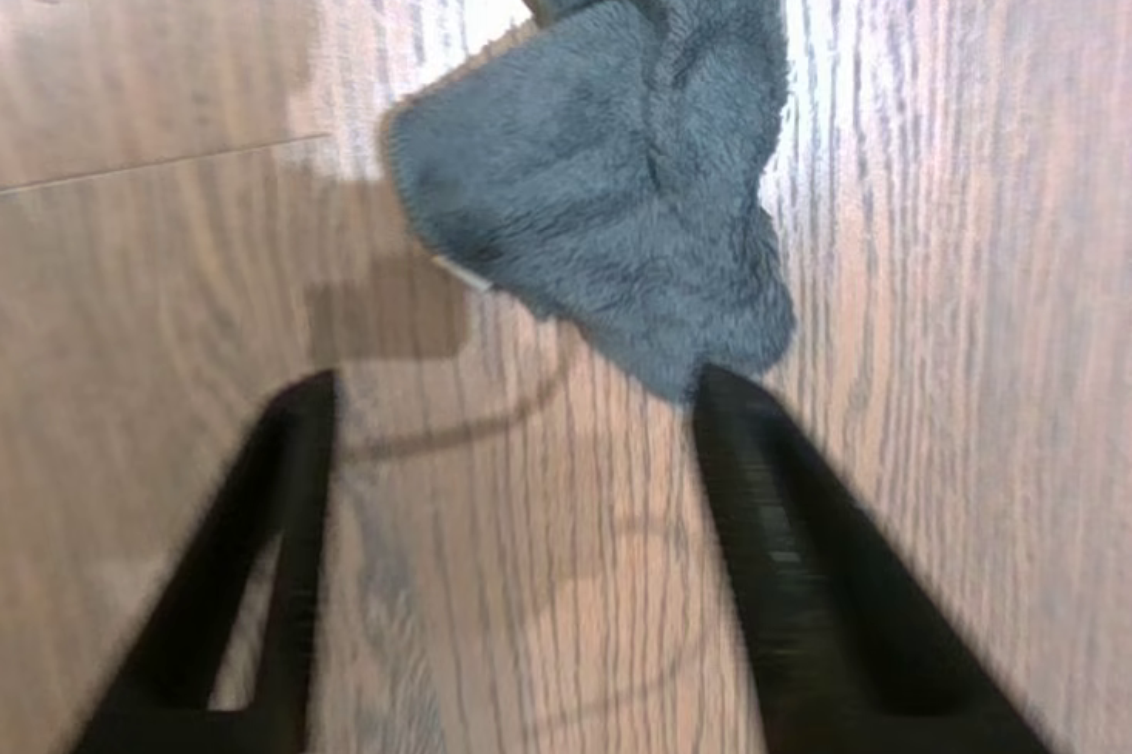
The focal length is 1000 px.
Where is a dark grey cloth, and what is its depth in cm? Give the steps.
Position in the image: (579, 159)
Endpoints: (389, 148), (776, 137)
Apparent span = sqrt((776 - 389)**2 + (148 - 137)**2) = 387 px
Actual span ~ 10.7 cm
Depth = focal length * actual span / apparent span = 1000 * 10.7 / 387 = 27.6 cm
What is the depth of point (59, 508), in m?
0.355
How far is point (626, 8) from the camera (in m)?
0.257
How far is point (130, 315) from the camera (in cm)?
33.2
